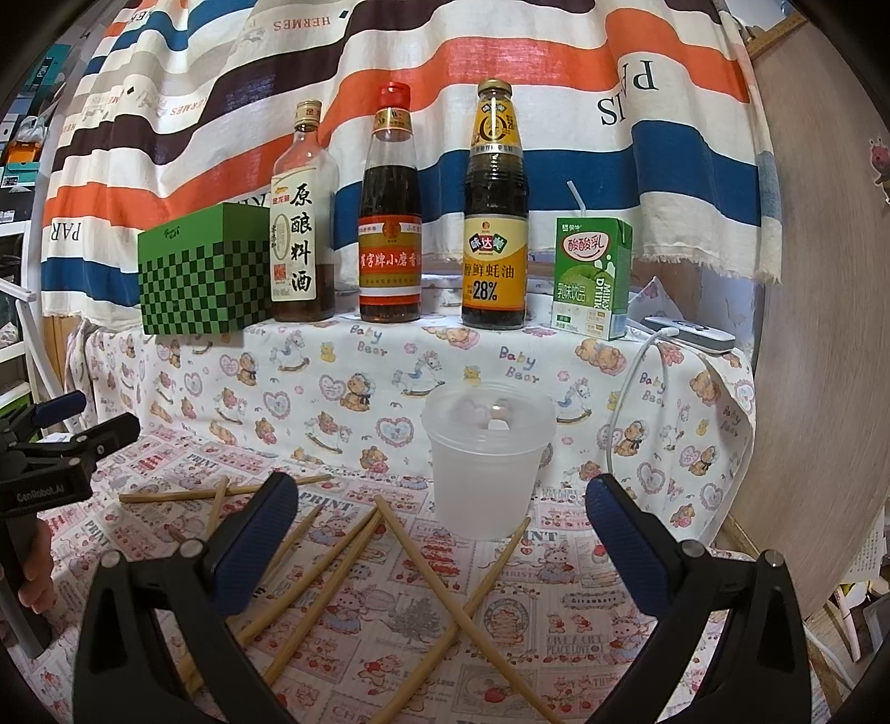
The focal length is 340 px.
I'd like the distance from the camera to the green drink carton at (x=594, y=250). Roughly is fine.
10 inches
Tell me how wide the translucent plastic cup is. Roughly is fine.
3 inches
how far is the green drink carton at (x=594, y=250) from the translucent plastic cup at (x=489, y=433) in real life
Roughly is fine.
7 inches
